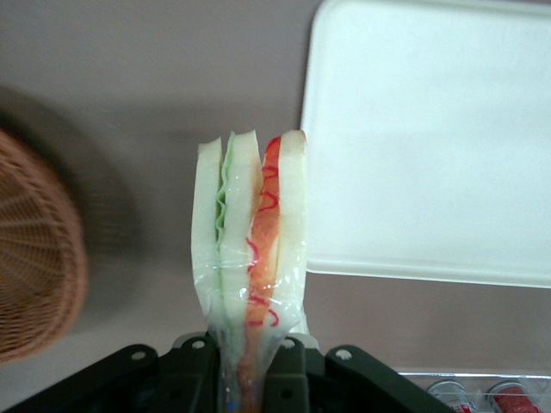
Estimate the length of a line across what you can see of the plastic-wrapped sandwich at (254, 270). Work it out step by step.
Actual size ≈ 4.2 cm
Opposite edges: (193, 270), (305, 271)
Apparent size = √((305 - 193)² + (271 - 270)²) = 112 px
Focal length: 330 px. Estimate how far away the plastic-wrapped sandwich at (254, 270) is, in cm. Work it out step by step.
Depth = focal length · actual size / apparent size = 330 · 4.2 / 112 = 12.4 cm
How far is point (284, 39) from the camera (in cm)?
28.8
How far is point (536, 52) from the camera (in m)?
0.29
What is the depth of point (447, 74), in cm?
29.9
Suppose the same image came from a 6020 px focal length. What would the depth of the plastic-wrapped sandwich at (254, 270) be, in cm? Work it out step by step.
Depth = focal length · actual size / apparent size = 6020 · 4.2 / 112 = 225.8 cm
